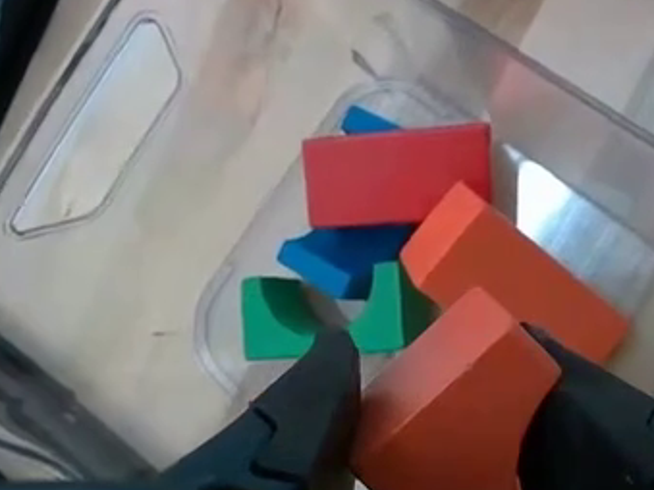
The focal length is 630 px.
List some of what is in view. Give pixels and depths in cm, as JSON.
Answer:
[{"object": "red rectangular block", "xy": [396, 174], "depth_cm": 20.2}]

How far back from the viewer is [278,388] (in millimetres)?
80

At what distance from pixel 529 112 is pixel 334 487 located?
0.618ft

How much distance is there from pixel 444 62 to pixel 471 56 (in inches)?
0.43

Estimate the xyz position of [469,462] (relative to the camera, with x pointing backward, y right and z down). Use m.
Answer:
(-0.081, 0.019, 0.029)

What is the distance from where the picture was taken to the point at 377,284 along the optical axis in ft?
0.683

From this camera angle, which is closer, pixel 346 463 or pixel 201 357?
pixel 346 463

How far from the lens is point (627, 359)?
0.205m

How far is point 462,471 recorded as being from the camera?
0.267ft

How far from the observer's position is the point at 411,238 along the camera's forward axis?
19.7 centimetres

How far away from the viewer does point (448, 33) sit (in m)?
0.245

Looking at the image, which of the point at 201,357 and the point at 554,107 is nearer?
the point at 554,107

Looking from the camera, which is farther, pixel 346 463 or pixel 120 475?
pixel 120 475

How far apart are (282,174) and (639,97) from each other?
143 millimetres

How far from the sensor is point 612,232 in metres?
0.212

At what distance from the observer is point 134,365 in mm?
294

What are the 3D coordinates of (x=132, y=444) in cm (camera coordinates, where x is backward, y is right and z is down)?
(-29.0, -8.9, 9.1)

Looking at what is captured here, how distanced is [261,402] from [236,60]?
236mm
